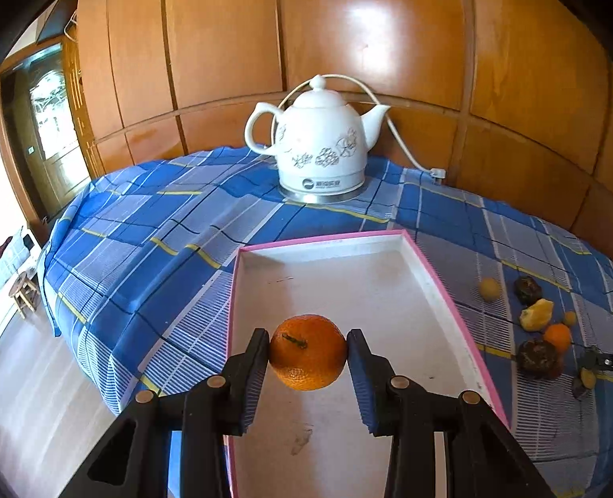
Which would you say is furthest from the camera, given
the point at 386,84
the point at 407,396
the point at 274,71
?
the point at 274,71

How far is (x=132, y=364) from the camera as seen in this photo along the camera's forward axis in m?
0.169

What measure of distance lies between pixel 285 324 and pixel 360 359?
4.0cm

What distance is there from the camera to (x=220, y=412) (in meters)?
0.062

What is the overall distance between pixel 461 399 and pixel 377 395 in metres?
0.031

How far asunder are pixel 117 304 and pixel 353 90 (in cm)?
55.3

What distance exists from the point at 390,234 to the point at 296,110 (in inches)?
9.00

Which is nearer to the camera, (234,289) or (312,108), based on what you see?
(234,289)

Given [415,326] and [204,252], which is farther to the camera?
[204,252]

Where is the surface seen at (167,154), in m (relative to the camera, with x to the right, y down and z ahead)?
(-0.491, -0.350, 0.731)

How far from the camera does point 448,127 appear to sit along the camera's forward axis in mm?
398

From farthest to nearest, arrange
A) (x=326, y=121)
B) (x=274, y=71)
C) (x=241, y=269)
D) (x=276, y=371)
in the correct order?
(x=274, y=71) → (x=326, y=121) → (x=241, y=269) → (x=276, y=371)

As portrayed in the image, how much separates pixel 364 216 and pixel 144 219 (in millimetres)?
403

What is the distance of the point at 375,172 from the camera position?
1.568 ft

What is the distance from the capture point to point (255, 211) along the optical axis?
14.53 inches

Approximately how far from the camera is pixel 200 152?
651 millimetres

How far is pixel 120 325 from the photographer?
214 millimetres

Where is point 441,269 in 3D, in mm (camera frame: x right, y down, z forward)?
(161, 22, 260)

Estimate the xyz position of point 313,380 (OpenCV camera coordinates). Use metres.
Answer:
(0.003, 0.059, 0.099)

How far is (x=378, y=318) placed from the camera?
213 millimetres

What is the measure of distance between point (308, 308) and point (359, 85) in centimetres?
41.6

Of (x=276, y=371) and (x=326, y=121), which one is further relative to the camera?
(x=326, y=121)

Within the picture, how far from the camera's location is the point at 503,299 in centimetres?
22.2
